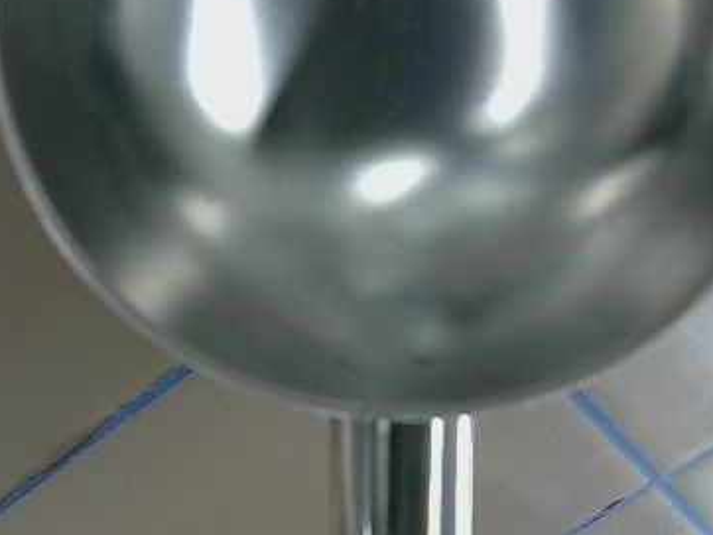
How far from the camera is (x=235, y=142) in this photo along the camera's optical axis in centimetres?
13.7

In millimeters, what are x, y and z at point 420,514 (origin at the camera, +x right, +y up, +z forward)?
(8, -30, 111)

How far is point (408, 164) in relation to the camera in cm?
13.7

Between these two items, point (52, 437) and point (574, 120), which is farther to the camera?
point (52, 437)

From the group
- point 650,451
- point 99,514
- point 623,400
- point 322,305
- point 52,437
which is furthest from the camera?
point 650,451

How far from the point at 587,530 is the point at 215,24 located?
2.265 ft

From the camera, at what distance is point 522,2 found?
0.141 m

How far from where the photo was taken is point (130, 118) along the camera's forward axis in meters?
0.134

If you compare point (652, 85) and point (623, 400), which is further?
point (623, 400)

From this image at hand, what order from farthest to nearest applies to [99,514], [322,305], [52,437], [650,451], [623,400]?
[650,451] → [623,400] → [99,514] → [52,437] → [322,305]

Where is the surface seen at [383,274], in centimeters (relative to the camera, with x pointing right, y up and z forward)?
(0.4, -0.1, 13.1)

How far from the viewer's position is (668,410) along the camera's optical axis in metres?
0.654

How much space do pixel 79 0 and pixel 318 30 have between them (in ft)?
0.115

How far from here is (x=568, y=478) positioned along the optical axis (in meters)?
0.679

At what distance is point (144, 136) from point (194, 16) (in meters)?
0.020

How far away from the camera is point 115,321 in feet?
1.432

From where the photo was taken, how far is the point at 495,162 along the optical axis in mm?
138

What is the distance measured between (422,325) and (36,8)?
2.82 inches

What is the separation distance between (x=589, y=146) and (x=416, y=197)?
2.7 centimetres

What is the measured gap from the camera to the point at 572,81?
140 millimetres

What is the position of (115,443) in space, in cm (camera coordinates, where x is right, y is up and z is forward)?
(-13.4, -9.8, 49.5)

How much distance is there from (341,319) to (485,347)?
2.0cm

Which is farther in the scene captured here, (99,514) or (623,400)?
(623,400)
